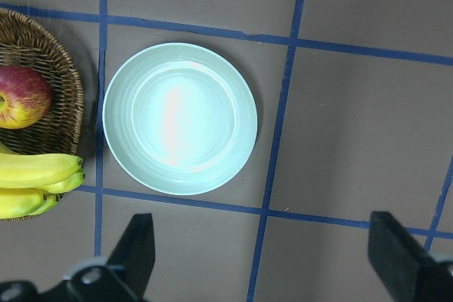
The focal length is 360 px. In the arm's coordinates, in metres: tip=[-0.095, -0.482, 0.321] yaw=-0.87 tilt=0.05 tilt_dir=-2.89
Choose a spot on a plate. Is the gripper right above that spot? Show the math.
Plate: pixel (180, 118)
Where the gripper would land: (254, 104)
Error right in the picture ≈ -0.097 m
Error up in the picture ≈ -0.022 m
Picture right, in the arm's axes = (cos(yaw), sin(yaw)) = (cos(-0.87), sin(-0.87)) = (0.645, -0.764)
Picture up, in the arm's axes = (-sin(yaw), cos(yaw)) = (0.764, 0.645)
Move = error right × picture right + error up × picture up = -0.097 × (0.645, -0.764) + (-0.022) × (0.764, 0.645) = (-0.079, 0.060) m
Target = tip + move = (-0.095, -0.482) + (-0.079, 0.060) = (-0.174, -0.422) m
Length of the move = √((-0.079)² + 0.060²) = 0.099 m
Lined up (within 0.02 m)? 0.099 ≥ 0.02, so no
